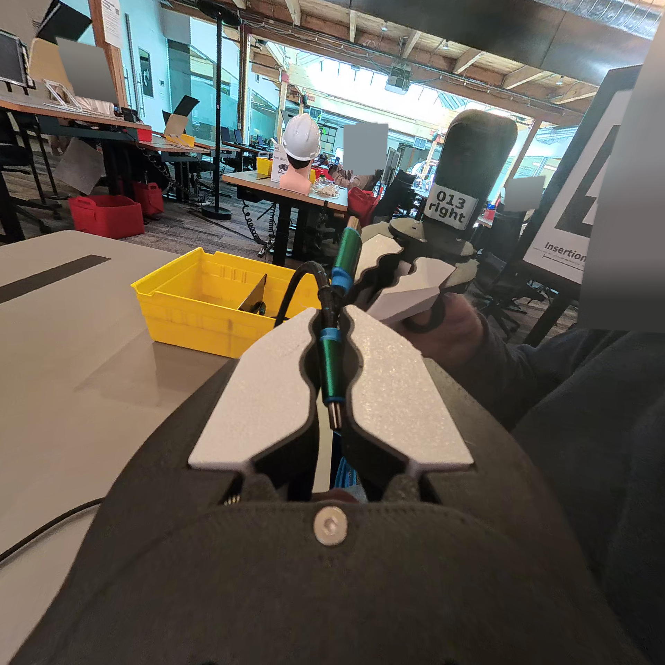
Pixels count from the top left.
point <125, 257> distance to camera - 69.0 centimeters.
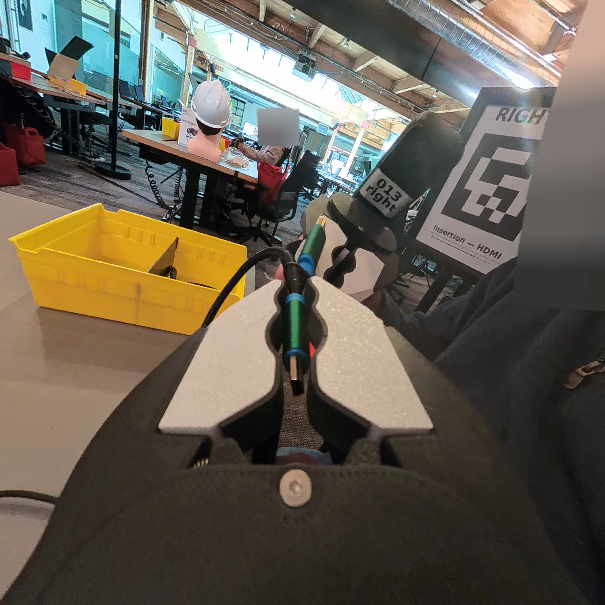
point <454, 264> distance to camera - 55.5 centimeters.
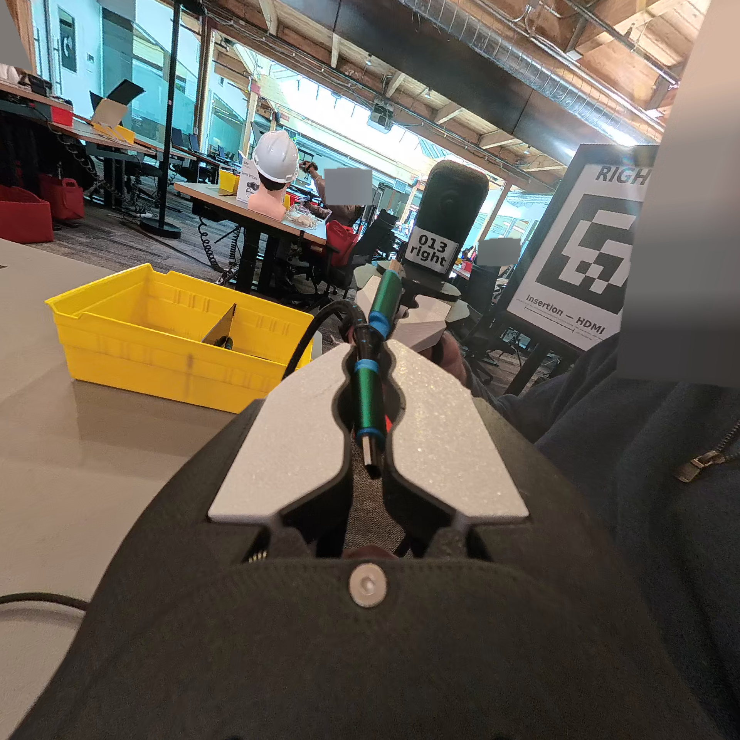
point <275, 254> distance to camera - 273.7 centimeters.
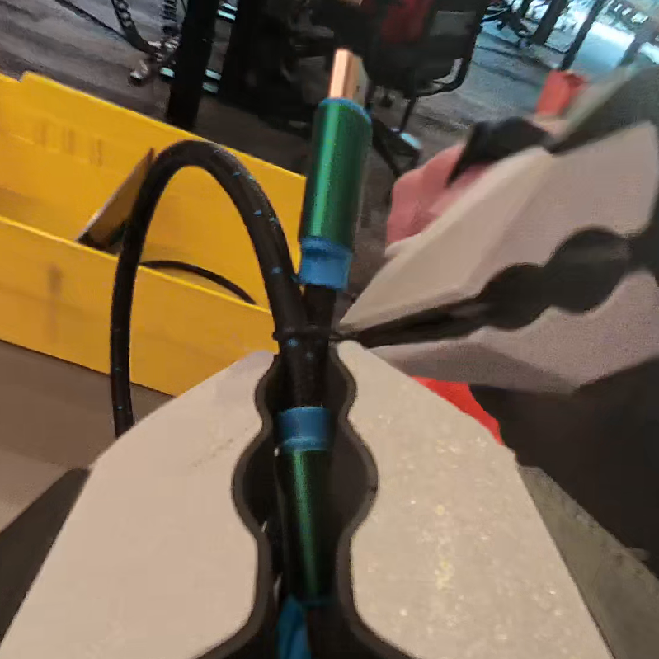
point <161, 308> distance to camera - 40.8 centimeters.
